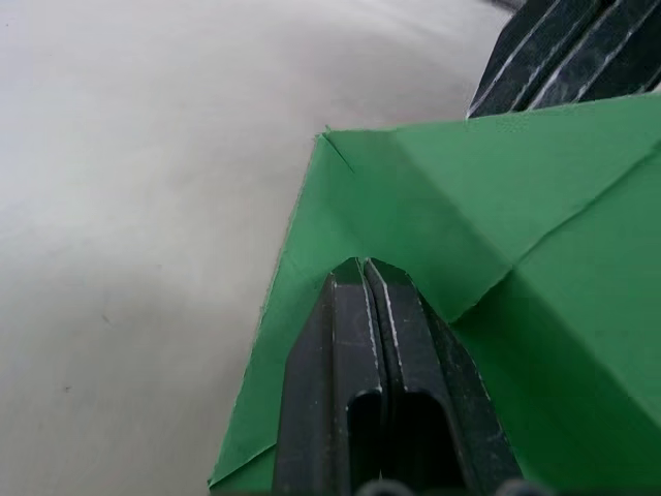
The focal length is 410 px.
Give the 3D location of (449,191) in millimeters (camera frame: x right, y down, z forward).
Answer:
(24, -11, 82)

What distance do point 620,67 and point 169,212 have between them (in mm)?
110

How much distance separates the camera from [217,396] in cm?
8.3

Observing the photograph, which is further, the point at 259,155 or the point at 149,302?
the point at 259,155

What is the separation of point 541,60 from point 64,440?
12.4 cm

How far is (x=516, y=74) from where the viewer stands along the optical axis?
0.293 feet

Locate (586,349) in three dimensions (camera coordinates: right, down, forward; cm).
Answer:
(4.1, 1.7, 6.4)

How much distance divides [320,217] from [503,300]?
5.2 centimetres

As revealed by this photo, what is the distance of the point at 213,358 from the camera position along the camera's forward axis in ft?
0.285

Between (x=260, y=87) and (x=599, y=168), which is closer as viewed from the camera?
(x=599, y=168)

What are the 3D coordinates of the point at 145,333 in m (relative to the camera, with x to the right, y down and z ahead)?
(-0.040, 0.019, 0.089)

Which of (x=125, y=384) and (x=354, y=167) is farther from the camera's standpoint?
(x=354, y=167)

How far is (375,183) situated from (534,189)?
38 millimetres

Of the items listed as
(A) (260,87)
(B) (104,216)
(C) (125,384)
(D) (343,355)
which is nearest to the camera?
(D) (343,355)

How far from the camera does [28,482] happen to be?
0.071m

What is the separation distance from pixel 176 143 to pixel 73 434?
81 mm

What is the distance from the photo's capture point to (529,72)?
0.290 feet

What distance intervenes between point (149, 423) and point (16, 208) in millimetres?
66

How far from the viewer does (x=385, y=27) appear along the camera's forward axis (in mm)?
181

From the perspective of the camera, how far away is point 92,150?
0.380 ft

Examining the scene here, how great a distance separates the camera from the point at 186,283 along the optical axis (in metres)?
0.096

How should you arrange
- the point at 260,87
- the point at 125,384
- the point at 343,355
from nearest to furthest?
the point at 343,355 → the point at 125,384 → the point at 260,87

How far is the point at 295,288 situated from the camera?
0.331ft
